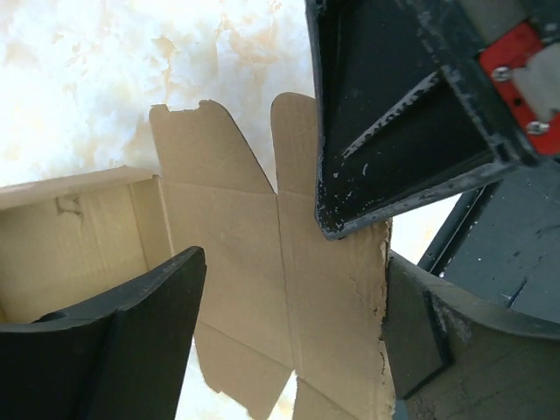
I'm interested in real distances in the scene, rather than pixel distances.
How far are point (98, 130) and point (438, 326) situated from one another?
299mm

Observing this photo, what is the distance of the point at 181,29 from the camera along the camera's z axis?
28.3cm

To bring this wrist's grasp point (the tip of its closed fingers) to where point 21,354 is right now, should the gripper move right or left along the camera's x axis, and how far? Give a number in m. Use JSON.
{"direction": "left", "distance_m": 0.040}

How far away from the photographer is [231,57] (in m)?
0.283

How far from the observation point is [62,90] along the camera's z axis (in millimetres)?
287

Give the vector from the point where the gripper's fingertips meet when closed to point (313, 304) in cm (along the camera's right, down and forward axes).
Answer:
(1.3, 2.5, 1.1)

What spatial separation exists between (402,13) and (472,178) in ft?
0.140

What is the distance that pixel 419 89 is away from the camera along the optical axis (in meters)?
0.082

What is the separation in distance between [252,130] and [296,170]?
152 mm

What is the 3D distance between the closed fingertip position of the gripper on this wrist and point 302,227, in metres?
0.014

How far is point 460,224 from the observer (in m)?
0.285

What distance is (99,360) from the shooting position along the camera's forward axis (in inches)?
2.68

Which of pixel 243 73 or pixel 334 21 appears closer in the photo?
pixel 334 21

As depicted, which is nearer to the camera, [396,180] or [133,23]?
[396,180]

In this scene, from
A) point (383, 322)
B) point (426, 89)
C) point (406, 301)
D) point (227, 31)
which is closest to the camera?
point (426, 89)

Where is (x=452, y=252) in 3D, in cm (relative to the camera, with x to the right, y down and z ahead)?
(14.1, 3.5, 28.5)

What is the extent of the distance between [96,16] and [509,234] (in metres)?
0.390

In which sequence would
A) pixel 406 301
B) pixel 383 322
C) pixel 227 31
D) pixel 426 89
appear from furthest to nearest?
1. pixel 227 31
2. pixel 383 322
3. pixel 406 301
4. pixel 426 89

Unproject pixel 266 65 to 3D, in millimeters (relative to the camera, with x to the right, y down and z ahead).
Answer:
(-15, -121, 282)

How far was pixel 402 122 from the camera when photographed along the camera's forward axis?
3.57 inches

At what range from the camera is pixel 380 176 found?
0.102 m

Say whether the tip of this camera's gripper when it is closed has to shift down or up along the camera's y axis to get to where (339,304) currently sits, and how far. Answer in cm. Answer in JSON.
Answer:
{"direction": "down", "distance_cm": 2.2}

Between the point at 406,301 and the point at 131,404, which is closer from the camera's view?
the point at 131,404

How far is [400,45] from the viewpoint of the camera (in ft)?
0.273

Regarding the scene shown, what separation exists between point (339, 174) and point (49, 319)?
0.291 feet

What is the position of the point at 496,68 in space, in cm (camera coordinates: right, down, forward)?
(3.5, -2.3, 5.5)

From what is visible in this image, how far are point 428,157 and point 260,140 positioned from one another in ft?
0.686
